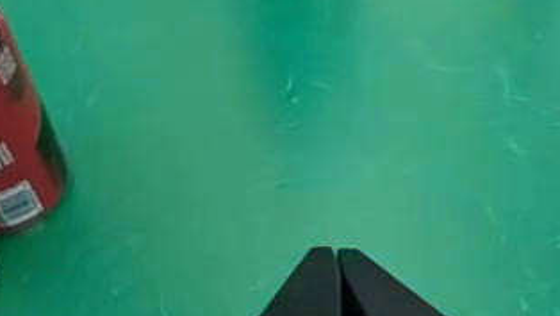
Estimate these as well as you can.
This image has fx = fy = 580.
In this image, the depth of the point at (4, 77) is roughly 24.0cm.
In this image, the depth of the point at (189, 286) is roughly 28.2cm.
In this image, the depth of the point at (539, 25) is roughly 40.9cm.
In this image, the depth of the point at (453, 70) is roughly 38.0cm.
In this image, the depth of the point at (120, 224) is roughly 30.4cm.
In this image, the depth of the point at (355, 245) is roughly 29.7cm.
